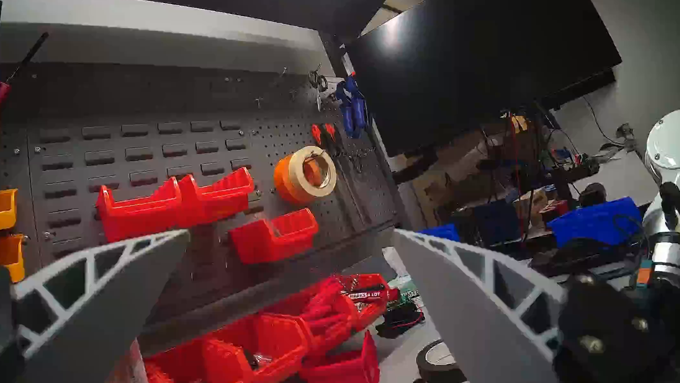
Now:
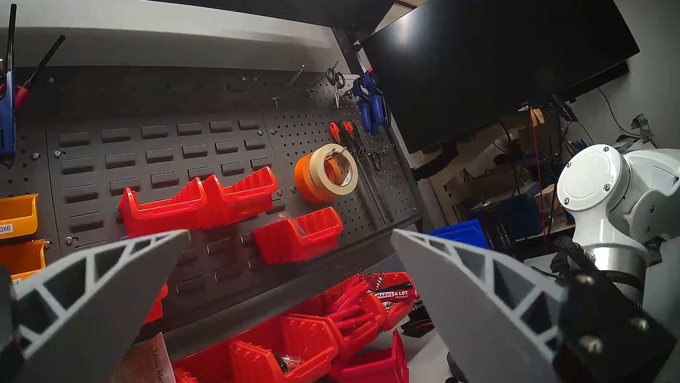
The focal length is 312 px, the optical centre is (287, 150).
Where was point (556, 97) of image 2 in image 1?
[538, 105]
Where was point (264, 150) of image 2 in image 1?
[245, 150]
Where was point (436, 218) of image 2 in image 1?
[416, 221]
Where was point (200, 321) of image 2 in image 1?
[175, 318]
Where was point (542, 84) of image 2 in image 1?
[520, 92]
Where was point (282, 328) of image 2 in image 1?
[255, 327]
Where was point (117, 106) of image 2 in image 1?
[98, 103]
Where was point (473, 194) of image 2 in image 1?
[454, 198]
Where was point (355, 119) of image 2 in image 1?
[337, 122]
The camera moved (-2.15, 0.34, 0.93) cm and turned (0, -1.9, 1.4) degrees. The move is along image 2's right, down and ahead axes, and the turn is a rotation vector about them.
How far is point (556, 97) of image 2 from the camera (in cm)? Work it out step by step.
Match in image 1: (538, 105)
Lens distortion: too large to triangulate
Estimated depth ≈ 119.8 cm
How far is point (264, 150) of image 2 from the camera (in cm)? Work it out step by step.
Match in image 1: (245, 150)
Lens distortion: small
Without the rotation = (245, 150) rotated by (0, 1.9, -1.4) degrees = (256, 151)
Shift in x = 256 − 264 = -8 px, too small to triangulate
Estimated depth ≈ 74.2 cm
